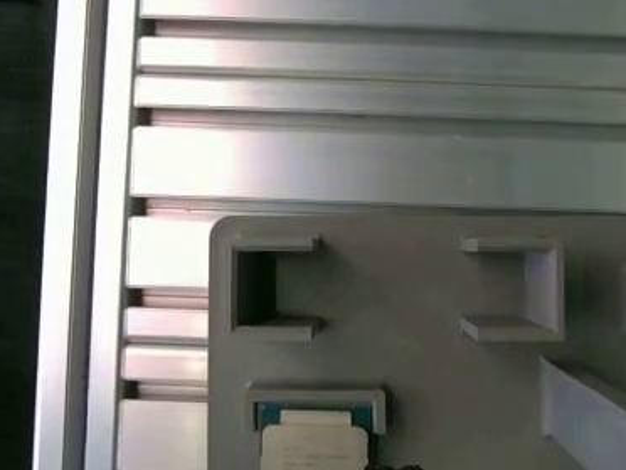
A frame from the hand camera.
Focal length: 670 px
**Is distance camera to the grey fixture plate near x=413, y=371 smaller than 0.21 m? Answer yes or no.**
no

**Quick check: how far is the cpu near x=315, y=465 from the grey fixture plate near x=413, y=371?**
The cpu near x=315, y=465 and the grey fixture plate near x=413, y=371 are 0.055 m apart.

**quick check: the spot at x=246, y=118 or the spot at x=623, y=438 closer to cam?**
In the depth comparison of the spot at x=246, y=118 and the spot at x=623, y=438, the closer one is the spot at x=623, y=438.

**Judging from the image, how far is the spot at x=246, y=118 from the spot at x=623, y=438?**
Measured in 3D, the distance from the spot at x=246, y=118 to the spot at x=623, y=438 is 0.196 m.

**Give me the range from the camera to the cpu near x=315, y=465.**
The cpu near x=315, y=465 lies at roughly 0.269 m from the camera.

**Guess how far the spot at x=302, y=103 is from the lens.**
From the lens, the spot at x=302, y=103 is about 0.293 m away.

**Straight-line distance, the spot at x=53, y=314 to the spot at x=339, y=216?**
The direct distance between the spot at x=53, y=314 and the spot at x=339, y=216 works out to 0.131 m.

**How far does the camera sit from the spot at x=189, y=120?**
The estimated depth of the spot at x=189, y=120 from the camera is 0.301 m.

